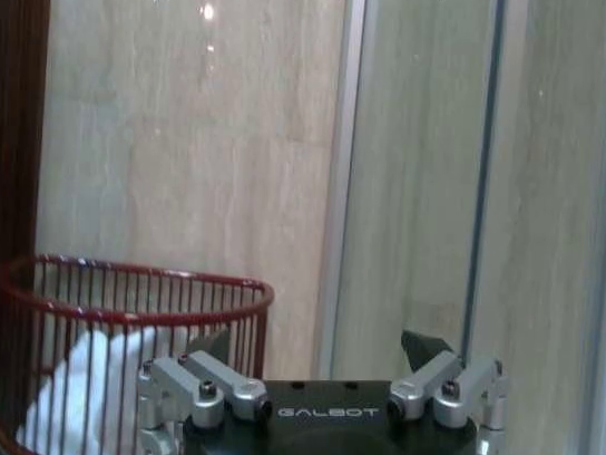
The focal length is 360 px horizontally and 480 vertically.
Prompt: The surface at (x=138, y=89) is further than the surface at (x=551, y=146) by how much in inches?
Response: about 12.9 inches

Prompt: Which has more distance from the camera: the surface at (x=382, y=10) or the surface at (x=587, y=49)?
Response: the surface at (x=382, y=10)

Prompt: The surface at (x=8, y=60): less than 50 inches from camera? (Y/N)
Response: Y

